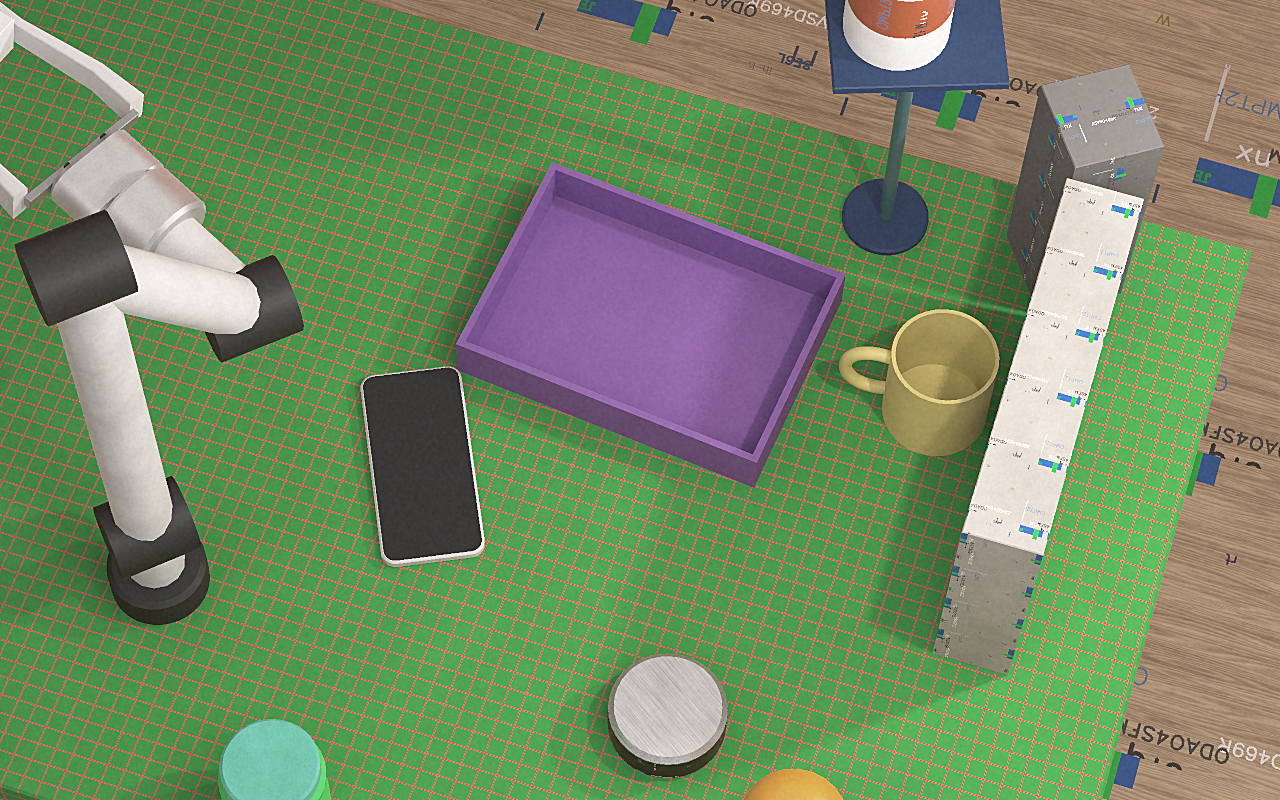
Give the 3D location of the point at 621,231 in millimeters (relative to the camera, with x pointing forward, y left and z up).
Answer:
(2588, 14, 130)

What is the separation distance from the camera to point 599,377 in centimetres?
252.7

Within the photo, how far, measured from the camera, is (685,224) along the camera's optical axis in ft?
8.385

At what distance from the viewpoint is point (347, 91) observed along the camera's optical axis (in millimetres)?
2647

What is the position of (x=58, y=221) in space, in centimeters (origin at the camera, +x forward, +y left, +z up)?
(258.6, 44.9, 13.8)

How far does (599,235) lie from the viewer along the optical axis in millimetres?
2586

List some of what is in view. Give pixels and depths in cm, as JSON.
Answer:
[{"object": "phone", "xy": [422, 466], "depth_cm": 248.3}, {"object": "box", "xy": [1036, 426], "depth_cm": 228.8}]

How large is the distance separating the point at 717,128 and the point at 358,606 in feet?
1.619

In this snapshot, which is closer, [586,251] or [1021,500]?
[1021,500]

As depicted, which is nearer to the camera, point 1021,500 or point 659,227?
point 1021,500

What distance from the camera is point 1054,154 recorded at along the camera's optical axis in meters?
2.417

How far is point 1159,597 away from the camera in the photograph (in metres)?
3.498

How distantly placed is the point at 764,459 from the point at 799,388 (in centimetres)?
7.0

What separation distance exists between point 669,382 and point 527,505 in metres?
0.147

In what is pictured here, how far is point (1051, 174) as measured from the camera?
7.996ft

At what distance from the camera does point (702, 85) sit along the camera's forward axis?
149.04 inches

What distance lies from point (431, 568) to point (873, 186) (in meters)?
0.468

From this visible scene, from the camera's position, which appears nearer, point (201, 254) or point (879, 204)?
point (201, 254)
